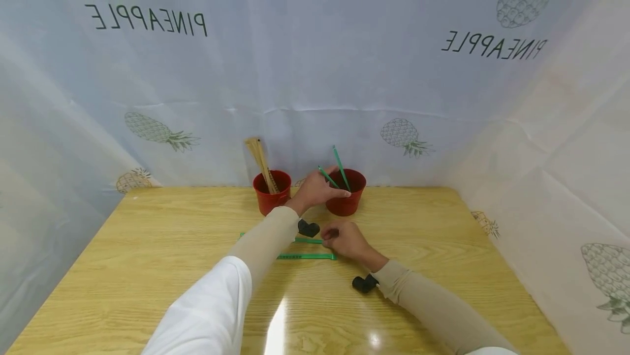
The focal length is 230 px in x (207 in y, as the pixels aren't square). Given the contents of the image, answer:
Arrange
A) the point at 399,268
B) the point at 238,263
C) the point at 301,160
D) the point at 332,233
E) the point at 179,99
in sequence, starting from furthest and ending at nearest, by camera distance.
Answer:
the point at 301,160 > the point at 332,233 > the point at 179,99 > the point at 399,268 > the point at 238,263

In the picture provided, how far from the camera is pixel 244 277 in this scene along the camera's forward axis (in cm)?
32.0

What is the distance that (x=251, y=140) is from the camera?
55.1 centimetres

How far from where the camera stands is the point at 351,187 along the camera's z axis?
0.62 m

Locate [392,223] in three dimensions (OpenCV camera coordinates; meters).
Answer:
(0.214, 0.142, 0.628)

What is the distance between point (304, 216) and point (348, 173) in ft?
0.60

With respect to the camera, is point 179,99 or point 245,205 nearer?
point 179,99

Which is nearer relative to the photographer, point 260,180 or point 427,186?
point 260,180

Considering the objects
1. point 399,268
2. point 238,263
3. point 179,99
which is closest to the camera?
point 238,263

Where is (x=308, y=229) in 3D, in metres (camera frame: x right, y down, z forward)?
(-0.015, 0.123, 0.478)

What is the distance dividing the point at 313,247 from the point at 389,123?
0.39 metres

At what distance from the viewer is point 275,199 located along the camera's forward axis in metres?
0.57

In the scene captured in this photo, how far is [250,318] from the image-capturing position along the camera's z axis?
0.45m

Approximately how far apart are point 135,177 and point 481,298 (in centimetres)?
92.9

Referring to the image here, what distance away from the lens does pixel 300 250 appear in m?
0.55

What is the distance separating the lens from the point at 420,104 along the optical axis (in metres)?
0.52

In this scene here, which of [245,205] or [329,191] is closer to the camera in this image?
[329,191]

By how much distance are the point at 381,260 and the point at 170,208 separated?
565 millimetres

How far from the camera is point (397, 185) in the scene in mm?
740

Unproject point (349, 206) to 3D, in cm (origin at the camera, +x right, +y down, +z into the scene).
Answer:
(9.1, 8.7, 60.5)

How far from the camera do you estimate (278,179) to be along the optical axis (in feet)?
1.92

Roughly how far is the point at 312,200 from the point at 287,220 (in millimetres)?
85

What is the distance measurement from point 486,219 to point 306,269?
504 millimetres
